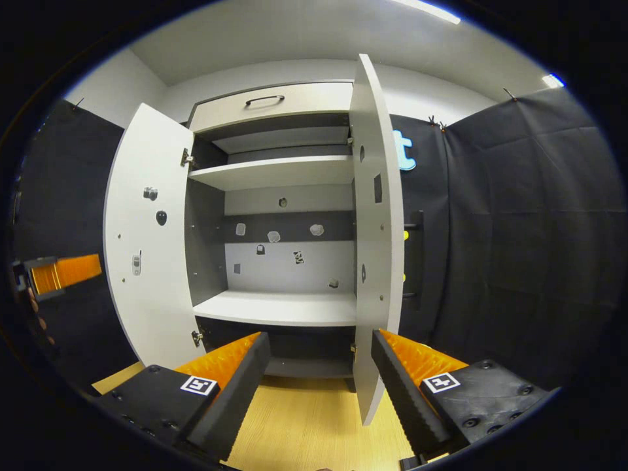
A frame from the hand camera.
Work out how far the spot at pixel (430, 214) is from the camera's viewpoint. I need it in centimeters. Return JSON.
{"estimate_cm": 96.4}
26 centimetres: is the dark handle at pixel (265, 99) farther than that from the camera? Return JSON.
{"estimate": true}
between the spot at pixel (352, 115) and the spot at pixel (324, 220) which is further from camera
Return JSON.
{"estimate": "spot at pixel (324, 220)"}
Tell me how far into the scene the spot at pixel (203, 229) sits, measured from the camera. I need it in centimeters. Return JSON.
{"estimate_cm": 62.8}
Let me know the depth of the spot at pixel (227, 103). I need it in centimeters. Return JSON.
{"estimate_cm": 47.9}
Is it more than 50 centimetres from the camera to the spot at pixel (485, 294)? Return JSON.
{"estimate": true}
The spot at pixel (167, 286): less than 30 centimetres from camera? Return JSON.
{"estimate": false}
